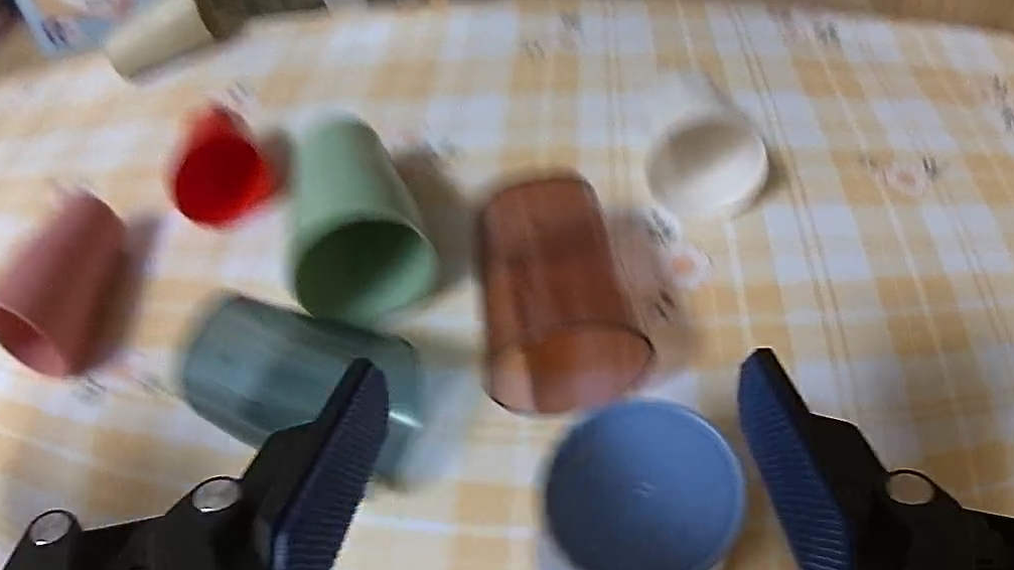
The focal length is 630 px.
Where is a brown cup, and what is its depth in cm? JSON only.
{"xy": [531, 263], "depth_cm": 25.0}
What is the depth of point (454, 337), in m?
0.30
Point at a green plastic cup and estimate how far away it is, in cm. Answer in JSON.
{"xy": [364, 259], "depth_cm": 32.4}
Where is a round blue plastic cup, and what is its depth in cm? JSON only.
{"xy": [643, 500], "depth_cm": 14.5}
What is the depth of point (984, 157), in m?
0.37
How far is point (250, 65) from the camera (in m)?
0.49
